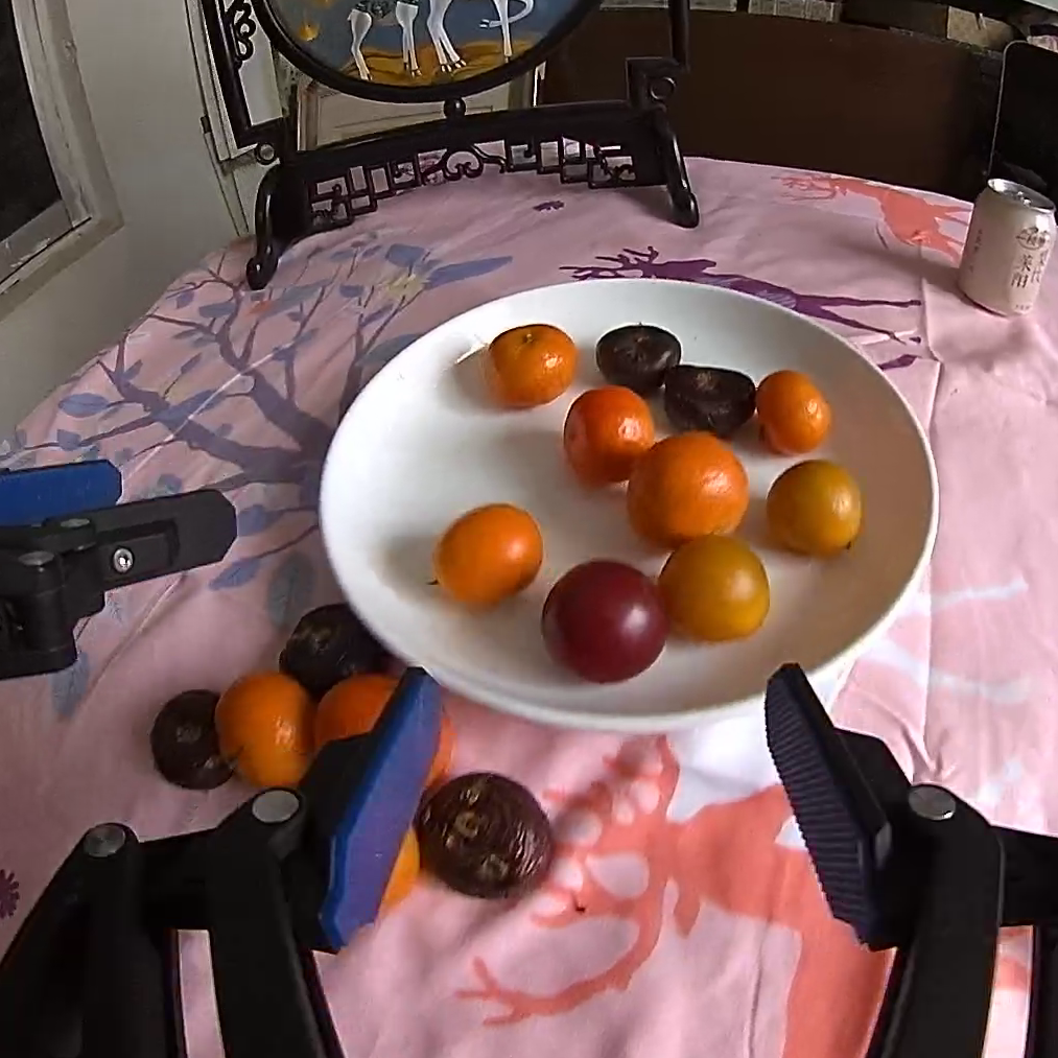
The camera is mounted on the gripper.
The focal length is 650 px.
If the left and right halves of the photo were swapped, would the orange at column 688, row 486 end up in the right half?
(A) no (B) yes
Answer: A
Would the orange at column 688, row 486 have to move rightward in the picture to reach its centre?
(A) yes (B) no
Answer: B
